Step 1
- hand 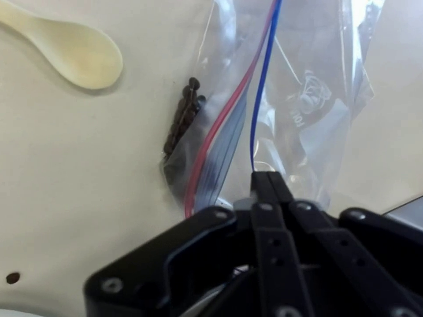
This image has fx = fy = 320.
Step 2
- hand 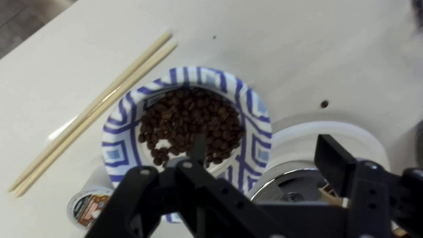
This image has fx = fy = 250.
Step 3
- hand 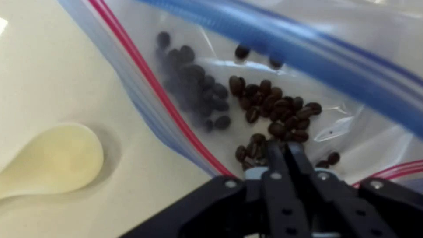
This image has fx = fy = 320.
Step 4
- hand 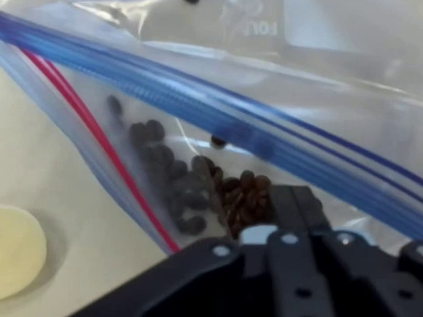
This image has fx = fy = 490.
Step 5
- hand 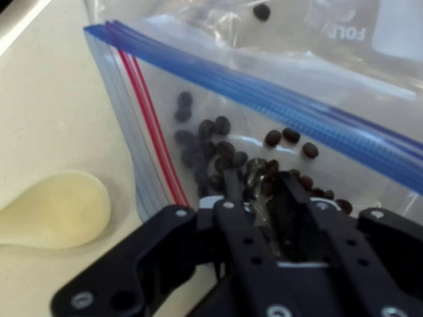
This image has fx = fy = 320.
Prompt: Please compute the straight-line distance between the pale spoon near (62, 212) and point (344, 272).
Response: roughly 12.6 cm

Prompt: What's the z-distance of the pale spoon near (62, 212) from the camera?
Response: roughly 15.3 cm

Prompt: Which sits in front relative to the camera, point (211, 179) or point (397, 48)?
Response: point (211, 179)

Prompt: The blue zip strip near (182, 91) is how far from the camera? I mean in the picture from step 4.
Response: roughly 15.5 cm

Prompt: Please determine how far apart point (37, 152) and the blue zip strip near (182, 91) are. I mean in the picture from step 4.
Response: roughly 9.6 cm

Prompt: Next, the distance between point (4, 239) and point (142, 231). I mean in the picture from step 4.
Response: roughly 5.8 cm

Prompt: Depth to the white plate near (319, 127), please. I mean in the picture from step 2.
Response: roughly 26.4 cm

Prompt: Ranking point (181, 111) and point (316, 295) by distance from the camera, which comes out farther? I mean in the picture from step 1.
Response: point (181, 111)

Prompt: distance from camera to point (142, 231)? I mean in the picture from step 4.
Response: roughly 22.2 cm

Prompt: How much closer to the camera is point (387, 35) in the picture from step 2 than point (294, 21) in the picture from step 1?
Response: 3.9 cm

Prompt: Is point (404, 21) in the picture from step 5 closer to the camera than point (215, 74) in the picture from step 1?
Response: yep

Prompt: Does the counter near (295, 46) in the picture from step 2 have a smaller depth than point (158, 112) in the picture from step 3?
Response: nope

